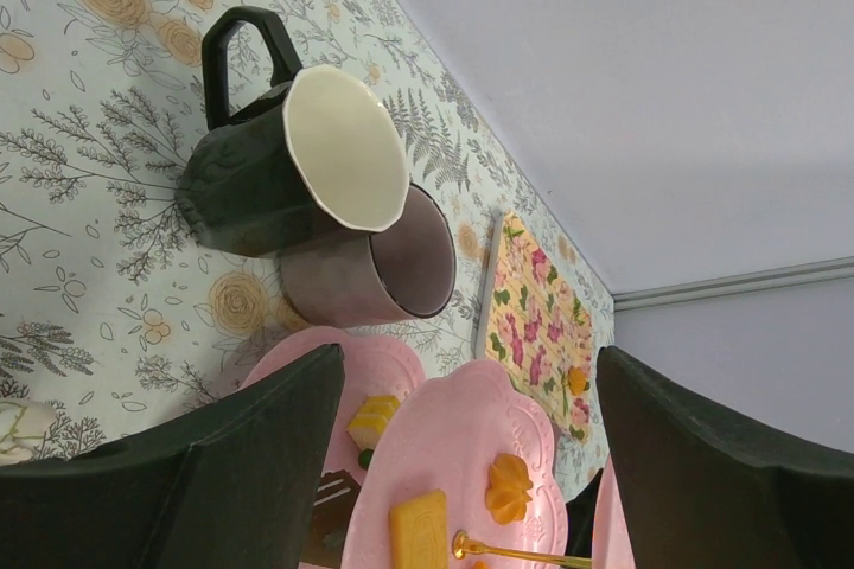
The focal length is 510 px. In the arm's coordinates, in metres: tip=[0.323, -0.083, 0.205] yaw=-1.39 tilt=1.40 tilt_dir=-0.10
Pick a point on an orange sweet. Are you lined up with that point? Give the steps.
Orange sweet: pixel (508, 498)
Spot straight below the gripper: (132, 405)
Gap right in the picture ≈ 0.170 m
Gap up in the picture ≈ -0.042 m
Picture right, in the arm's axes = (cos(yaw), sin(yaw)) = (cos(-1.39), sin(-1.39)) = (0.180, -0.984)
Picture up, in the arm's axes = (-sin(yaw), cos(yaw)) = (0.984, 0.180)
Move = gap right × picture right + gap up × picture up = 0.170 × (0.180, -0.984) + (-0.042) × (0.984, 0.180) = (-0.011, -0.175) m
New position = tip + move = (0.323, -0.083) + (-0.011, -0.175) = (0.312, -0.258) m
Distance to move = √((-0.011)² + (-0.175)²) = 0.175 m
Lined up (within 0.02 m)? 0.175 ≥ 0.02, so no
